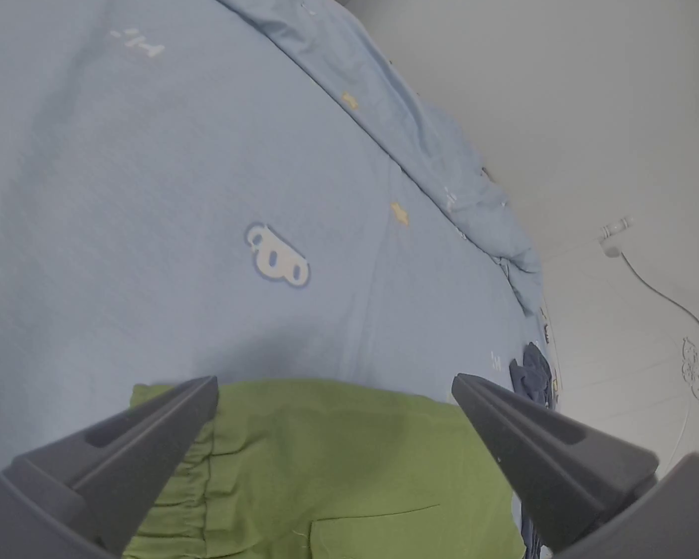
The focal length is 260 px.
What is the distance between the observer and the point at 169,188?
0.12 m

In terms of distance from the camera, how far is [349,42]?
0.32 meters

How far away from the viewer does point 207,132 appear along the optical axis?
0.497 ft

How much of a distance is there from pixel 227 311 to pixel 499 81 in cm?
153.0

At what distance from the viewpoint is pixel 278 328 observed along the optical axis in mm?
151

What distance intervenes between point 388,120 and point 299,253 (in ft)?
1.01

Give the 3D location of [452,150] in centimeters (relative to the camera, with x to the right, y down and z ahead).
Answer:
(20.4, -24.8, 44.6)

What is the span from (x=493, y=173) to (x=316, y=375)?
1.66 metres

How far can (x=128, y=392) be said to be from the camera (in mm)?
85

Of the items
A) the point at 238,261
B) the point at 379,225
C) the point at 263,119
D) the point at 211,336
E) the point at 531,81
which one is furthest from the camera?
the point at 531,81

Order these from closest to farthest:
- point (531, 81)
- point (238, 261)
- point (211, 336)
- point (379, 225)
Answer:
1. point (211, 336)
2. point (238, 261)
3. point (379, 225)
4. point (531, 81)

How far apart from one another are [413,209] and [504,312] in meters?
0.38

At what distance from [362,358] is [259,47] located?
364mm

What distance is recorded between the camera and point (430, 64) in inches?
38.67

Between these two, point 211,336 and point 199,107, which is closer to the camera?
point 211,336

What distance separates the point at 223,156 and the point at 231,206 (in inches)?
1.66

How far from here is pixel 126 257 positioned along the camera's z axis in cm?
9.9

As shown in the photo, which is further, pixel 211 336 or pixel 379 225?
pixel 379 225

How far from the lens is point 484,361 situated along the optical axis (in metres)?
0.37

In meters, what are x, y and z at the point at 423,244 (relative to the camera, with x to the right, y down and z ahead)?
(0.099, -0.045, 0.336)

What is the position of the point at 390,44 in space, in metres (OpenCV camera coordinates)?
(0.218, -1.129, 0.944)

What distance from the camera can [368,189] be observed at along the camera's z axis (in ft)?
0.92

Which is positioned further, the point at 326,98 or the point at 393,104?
the point at 393,104
